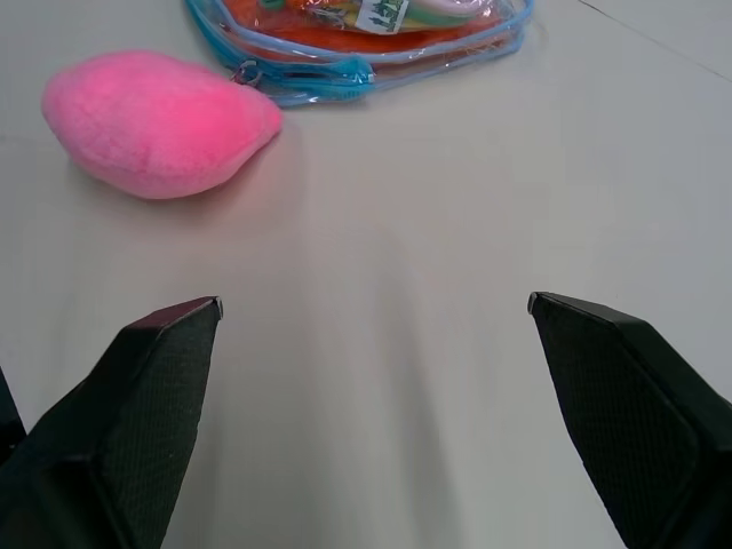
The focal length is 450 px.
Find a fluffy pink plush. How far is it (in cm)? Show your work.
Location: (158, 126)
Opposite edges: (126, 191), (183, 61)
Size in pixels = √((183 − 126)² + (191 − 61)²) = 142 px
True size ≈ 5.8 cm
Distance = focal length × true size ÷ size in pixels = 450 × 5.8 ÷ 142 = 18.4 cm
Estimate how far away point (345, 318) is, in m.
0.194
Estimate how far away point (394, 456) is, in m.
0.166
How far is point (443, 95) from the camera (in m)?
0.261
